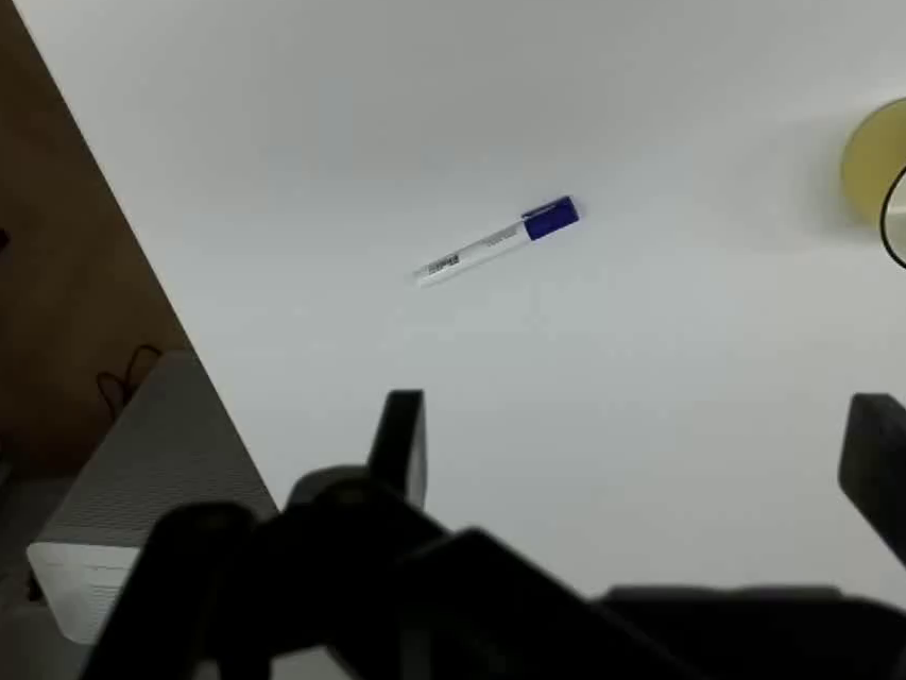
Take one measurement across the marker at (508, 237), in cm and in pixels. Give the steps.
True size: about 13.3 cm
Opposite edges: (415, 281), (574, 206)
Apparent size = sqrt((574 - 415)^2 + (281 - 206)^2) = 176 px
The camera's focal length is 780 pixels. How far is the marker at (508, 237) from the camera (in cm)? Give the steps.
Distance = focal length * true size / apparent size = 780 * 13.3 / 176 = 58.9 cm
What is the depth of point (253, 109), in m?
0.54
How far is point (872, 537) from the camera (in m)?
0.74
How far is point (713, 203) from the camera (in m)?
0.56
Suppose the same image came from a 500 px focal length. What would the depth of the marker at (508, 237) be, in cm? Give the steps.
Distance = focal length * true size / apparent size = 500 * 13.3 / 176 = 37.8 cm
